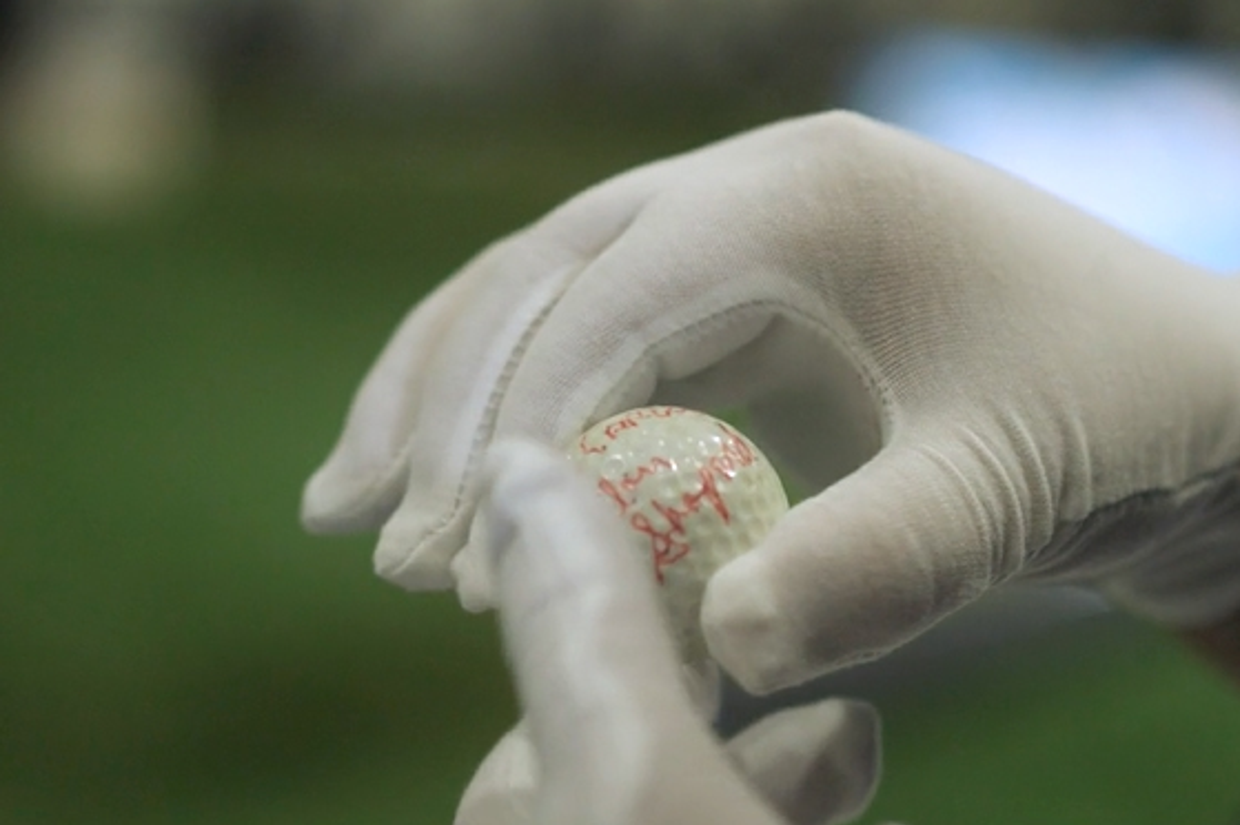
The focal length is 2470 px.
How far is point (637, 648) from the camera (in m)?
0.36
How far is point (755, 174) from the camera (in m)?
0.42
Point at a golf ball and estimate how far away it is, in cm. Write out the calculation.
Pixel: (682, 500)
Edges: (644, 409), (706, 657)
Apparent span = sqrt((706 - 644)^2 + (657 - 409)^2) = 256 px
Actual span ≈ 4.2 cm
Distance from the camera = focal length * actual span / apparent span = 2470 * 4.2 / 256 = 40.5 cm
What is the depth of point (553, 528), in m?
0.37
